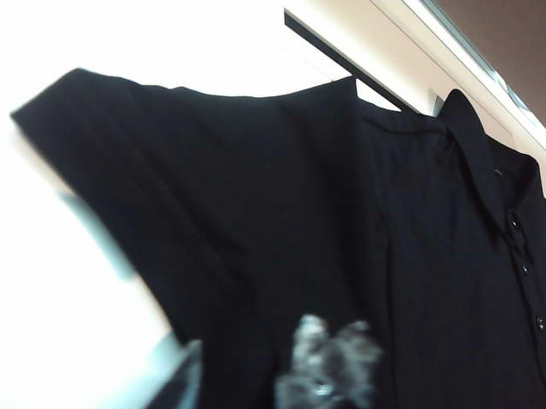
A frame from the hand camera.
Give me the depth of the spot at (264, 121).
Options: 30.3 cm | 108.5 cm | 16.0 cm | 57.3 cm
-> 16.0 cm
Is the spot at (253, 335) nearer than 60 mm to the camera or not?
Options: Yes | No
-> No
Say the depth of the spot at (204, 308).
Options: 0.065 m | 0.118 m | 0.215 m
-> 0.118 m
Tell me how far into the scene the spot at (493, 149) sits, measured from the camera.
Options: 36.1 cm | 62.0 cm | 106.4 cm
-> 36.1 cm
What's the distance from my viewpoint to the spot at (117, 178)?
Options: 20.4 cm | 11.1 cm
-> 11.1 cm
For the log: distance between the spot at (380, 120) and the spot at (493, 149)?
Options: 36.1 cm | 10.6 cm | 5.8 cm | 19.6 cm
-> 19.6 cm
